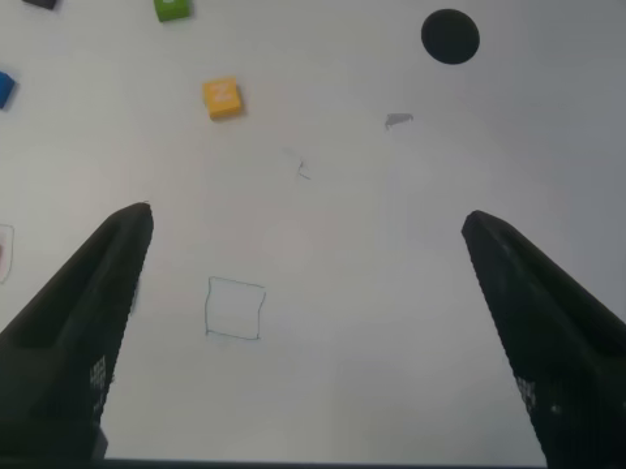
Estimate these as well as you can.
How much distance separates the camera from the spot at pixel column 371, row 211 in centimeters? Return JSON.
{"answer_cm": 39.6}
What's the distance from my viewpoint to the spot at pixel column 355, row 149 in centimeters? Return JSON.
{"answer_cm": 40.1}
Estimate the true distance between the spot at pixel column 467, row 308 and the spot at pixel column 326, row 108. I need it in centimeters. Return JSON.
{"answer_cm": 22.5}
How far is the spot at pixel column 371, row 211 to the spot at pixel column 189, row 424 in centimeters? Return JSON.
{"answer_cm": 24.4}
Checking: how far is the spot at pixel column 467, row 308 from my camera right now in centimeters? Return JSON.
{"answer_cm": 39.7}
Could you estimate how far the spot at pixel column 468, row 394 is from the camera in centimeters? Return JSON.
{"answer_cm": 38.6}
